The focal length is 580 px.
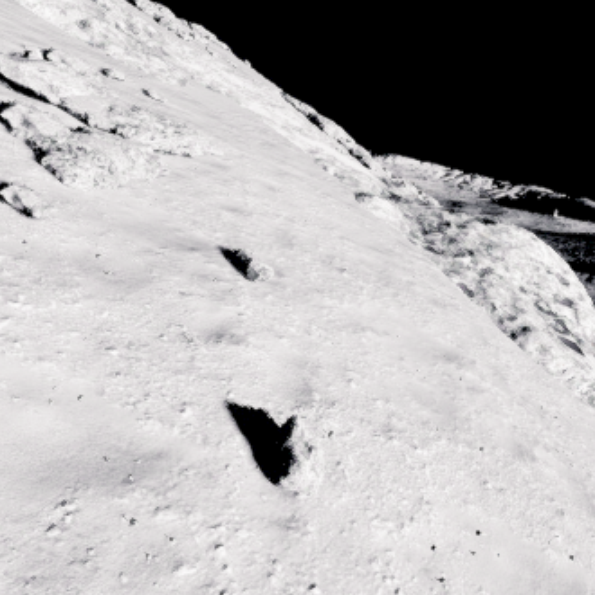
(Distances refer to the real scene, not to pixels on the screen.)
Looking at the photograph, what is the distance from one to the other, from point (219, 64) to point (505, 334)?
16.9 metres

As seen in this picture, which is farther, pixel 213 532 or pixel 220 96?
pixel 220 96

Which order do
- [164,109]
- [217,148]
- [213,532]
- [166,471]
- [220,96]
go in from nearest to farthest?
[213,532] < [166,471] < [217,148] < [164,109] < [220,96]

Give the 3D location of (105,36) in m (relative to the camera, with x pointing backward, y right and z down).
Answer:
(-16.03, -5.02, -7.03)

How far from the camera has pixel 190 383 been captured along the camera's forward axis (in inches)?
225

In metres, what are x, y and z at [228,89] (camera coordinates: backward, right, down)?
(-19.93, -2.26, -7.18)

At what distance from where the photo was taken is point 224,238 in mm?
9018

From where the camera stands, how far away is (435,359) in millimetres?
8793

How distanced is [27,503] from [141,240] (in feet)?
14.0

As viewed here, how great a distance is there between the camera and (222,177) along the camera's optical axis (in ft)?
38.0

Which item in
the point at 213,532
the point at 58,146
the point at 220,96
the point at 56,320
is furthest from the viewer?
the point at 220,96

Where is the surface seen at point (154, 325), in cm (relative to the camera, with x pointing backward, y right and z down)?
(-627, -142, 26)

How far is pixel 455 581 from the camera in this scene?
498 centimetres

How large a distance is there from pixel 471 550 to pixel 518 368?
19.6ft

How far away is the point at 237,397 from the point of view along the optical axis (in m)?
5.85

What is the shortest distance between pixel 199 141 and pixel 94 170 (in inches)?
140

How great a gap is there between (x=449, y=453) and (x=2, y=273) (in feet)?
16.5

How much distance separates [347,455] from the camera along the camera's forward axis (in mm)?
5823

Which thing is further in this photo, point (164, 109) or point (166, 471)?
point (164, 109)

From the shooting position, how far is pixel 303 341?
7.40 m

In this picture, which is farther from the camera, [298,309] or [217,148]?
[217,148]

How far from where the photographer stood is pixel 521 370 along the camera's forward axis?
35.2ft

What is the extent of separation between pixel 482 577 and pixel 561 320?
37.2 feet
